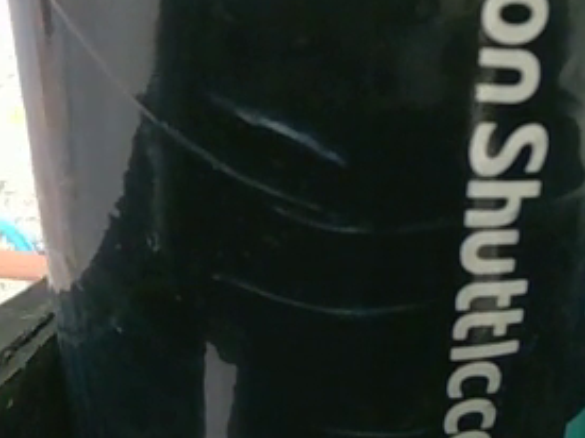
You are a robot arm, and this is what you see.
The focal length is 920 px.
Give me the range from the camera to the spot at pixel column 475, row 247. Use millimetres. 68 millimetres
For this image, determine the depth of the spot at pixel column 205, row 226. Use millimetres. 70 millimetres
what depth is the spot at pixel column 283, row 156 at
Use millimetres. 65 millimetres
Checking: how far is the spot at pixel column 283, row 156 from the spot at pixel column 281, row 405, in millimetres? 23 millimetres
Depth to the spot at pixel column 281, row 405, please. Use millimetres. 76 millimetres
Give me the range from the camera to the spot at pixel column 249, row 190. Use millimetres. 67 millimetres
